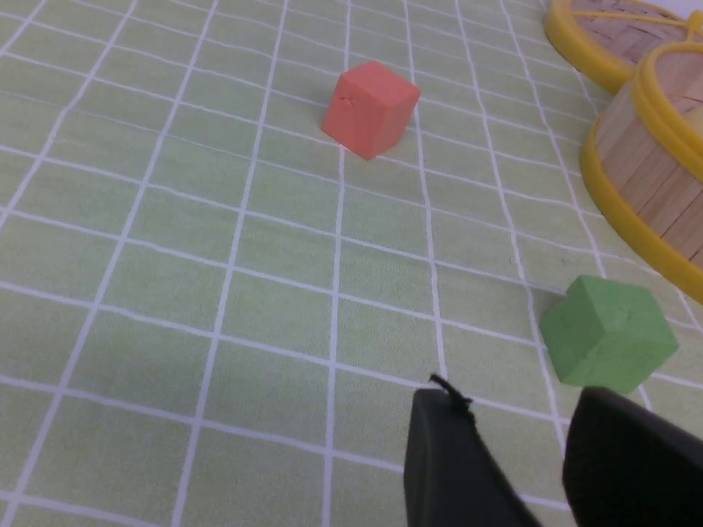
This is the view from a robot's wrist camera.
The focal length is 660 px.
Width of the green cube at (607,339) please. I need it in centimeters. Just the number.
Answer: 5.4
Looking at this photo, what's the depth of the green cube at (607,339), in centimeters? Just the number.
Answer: 26.6
